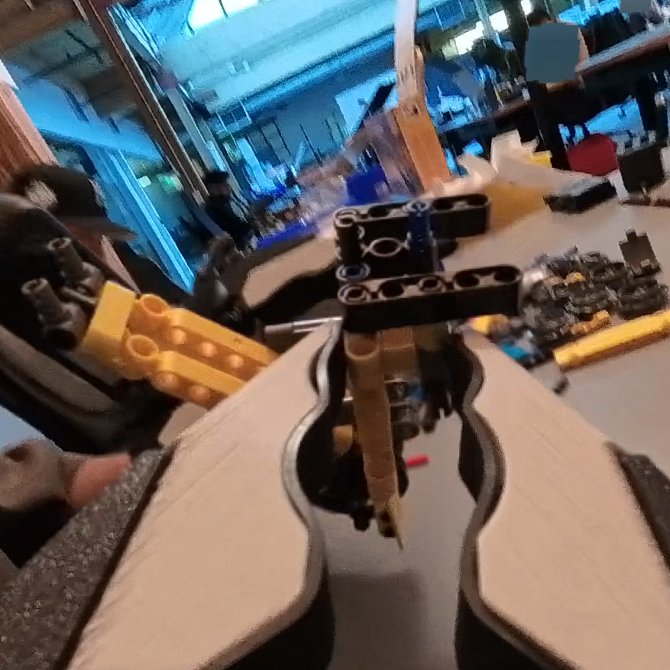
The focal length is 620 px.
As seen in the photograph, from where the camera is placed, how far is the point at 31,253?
0.809ft

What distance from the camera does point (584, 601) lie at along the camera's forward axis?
66 mm

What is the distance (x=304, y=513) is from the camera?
0.084 meters

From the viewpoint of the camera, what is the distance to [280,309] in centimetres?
25.6

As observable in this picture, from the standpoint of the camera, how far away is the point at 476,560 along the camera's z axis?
0.239ft

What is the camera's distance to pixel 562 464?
0.087m

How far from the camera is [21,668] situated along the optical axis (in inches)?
2.58

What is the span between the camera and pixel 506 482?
85mm

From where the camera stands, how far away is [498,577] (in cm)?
7.0
